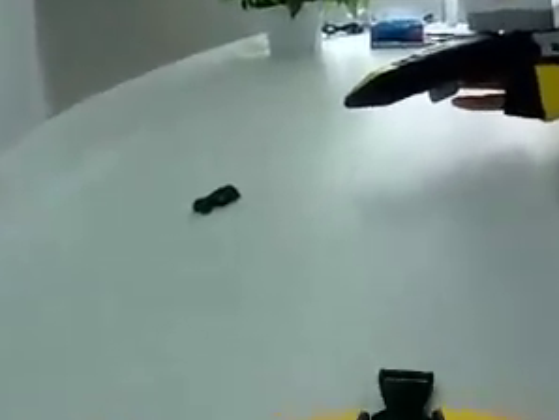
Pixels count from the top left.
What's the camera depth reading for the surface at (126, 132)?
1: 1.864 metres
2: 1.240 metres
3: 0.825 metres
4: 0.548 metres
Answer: 4
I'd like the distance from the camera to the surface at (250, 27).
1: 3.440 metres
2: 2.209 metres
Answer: 2
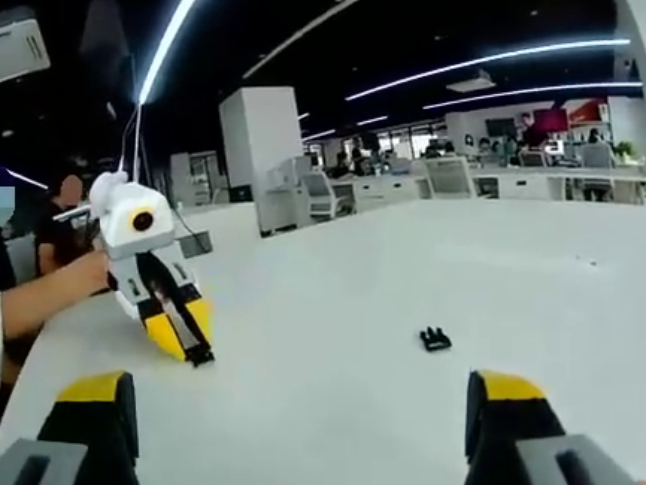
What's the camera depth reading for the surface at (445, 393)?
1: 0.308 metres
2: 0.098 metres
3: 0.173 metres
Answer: 3
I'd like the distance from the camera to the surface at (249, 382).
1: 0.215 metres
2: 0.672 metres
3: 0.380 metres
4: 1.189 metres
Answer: 1
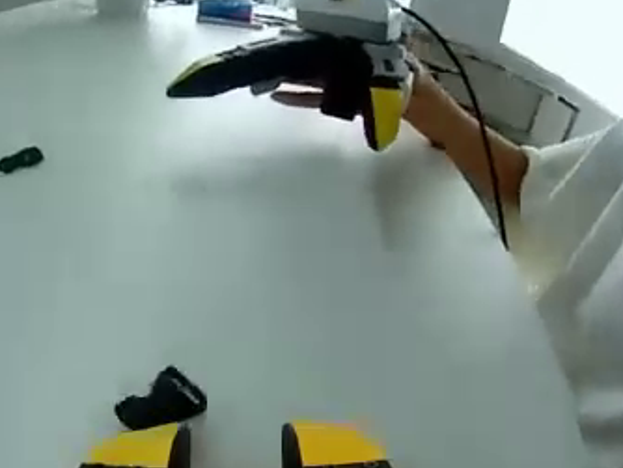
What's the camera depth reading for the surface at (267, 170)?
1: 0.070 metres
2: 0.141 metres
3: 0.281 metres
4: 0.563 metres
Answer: 3
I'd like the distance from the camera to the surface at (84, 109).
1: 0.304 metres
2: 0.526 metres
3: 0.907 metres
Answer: 1
